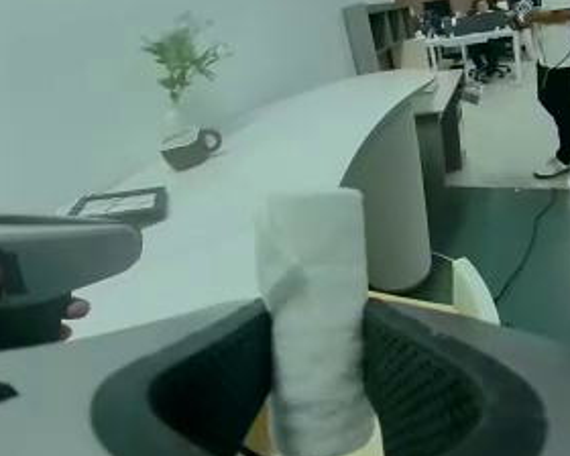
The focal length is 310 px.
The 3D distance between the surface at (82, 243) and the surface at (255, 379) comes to 0.109 metres.
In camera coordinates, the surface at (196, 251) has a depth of 0.364 metres.
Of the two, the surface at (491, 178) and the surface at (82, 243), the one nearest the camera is the surface at (82, 243).
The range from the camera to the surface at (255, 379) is 0.102 metres.
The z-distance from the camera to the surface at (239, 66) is 0.897 metres.
